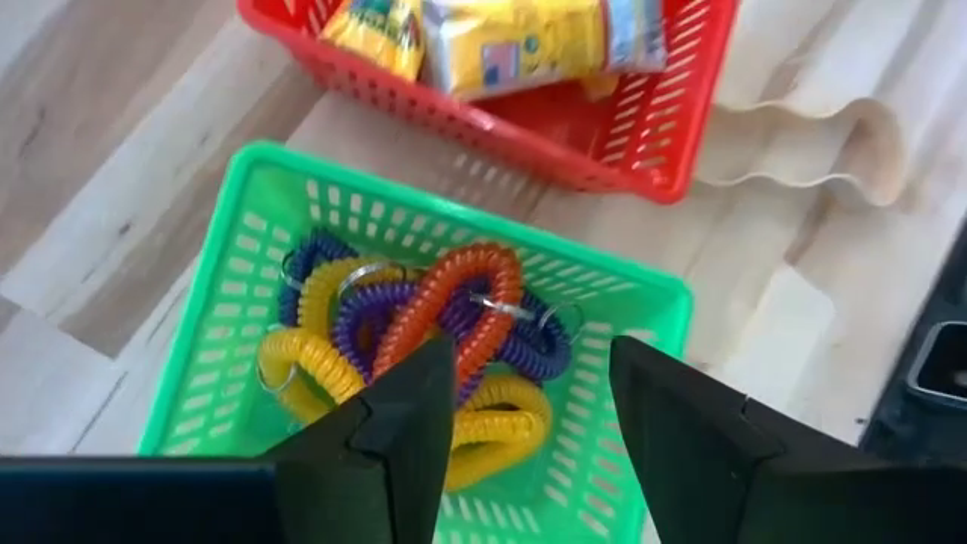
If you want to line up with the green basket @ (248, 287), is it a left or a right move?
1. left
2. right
1.
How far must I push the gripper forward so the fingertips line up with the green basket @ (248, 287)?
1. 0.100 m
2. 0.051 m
2.
